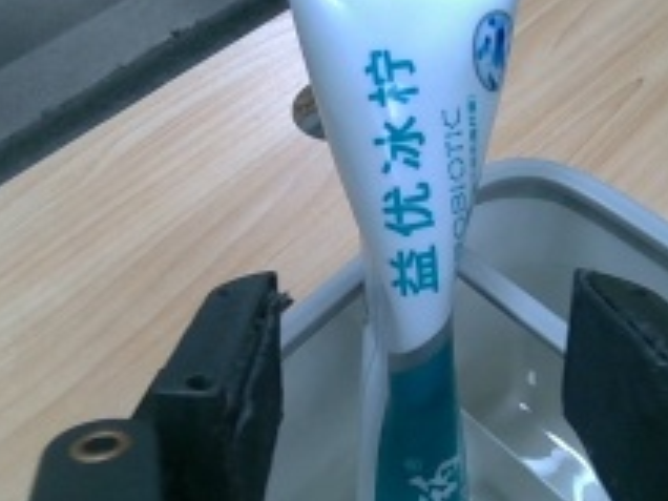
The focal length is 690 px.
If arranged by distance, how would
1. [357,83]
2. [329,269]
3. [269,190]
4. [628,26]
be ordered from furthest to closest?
[628,26], [269,190], [329,269], [357,83]

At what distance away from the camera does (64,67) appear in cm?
140.9

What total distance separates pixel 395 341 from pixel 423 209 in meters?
0.02

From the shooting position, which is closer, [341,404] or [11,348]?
[341,404]

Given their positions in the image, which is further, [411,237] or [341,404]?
[341,404]

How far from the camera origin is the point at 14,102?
1.36 metres

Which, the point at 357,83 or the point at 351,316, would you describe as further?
the point at 351,316

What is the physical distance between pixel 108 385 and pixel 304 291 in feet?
0.28

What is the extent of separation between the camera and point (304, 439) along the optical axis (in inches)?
6.45

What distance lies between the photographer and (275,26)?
393mm

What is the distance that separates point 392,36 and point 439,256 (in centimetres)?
2.8

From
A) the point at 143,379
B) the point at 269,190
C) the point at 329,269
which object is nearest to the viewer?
the point at 143,379

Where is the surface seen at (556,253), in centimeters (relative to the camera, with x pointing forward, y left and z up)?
(16.6, -5.5, -0.1)

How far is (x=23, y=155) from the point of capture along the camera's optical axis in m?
1.27

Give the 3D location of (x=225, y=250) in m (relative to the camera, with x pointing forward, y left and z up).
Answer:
(0.302, 0.047, 0.000)

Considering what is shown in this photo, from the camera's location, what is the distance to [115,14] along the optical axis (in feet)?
4.92

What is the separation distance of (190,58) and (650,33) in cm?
115.0

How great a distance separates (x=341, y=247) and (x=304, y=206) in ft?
0.10

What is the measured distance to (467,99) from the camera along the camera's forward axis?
8.8 centimetres

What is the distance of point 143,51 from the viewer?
4.625 ft

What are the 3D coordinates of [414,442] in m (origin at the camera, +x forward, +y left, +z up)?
(0.094, -0.011, -0.027)

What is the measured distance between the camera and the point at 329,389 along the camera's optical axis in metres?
0.16

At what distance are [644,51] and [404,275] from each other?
0.32 m
